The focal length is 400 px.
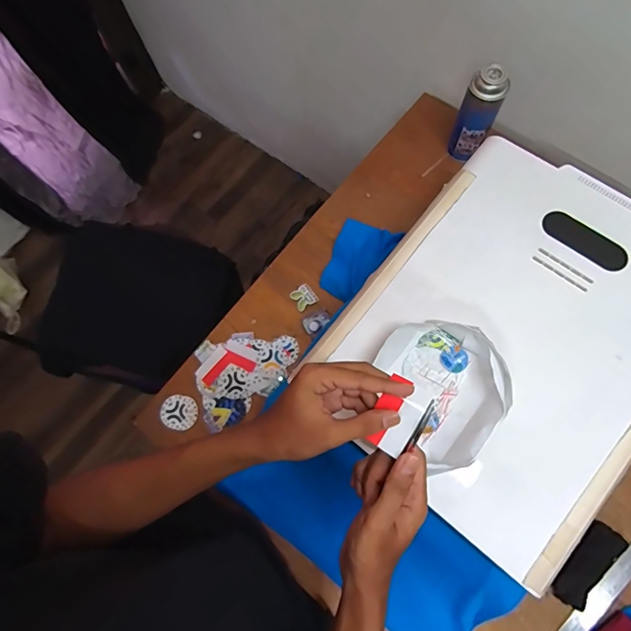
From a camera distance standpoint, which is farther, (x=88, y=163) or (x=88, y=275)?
(x=88, y=163)

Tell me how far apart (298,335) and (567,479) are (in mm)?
453

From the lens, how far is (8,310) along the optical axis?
1.564 meters

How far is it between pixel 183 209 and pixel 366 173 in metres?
1.135

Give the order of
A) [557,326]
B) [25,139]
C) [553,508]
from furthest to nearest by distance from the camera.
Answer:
[25,139]
[557,326]
[553,508]

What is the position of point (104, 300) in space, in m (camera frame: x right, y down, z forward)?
(-0.605, -0.043, 1.149)

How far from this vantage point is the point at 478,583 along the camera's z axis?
0.542 metres

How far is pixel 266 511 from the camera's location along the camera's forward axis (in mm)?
676

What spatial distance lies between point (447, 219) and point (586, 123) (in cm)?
32.3

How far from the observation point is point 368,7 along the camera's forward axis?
1.462 m

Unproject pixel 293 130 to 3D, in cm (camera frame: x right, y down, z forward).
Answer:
(-10.2, -83.7, 181.7)

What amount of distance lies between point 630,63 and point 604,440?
1.837ft

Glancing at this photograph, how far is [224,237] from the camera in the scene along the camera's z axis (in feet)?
5.704

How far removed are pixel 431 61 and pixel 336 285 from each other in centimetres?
137.7

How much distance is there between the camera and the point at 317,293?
2.468 ft

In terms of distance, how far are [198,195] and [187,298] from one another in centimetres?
75.8

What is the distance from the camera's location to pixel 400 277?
581 mm

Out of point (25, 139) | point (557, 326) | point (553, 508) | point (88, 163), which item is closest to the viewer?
point (553, 508)

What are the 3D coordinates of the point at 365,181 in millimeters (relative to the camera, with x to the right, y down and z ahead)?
(100, -270, 809)

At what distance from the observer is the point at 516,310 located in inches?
21.75

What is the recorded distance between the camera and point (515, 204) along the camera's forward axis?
58.8 centimetres

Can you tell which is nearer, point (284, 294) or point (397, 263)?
point (397, 263)

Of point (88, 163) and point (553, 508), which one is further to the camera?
point (88, 163)
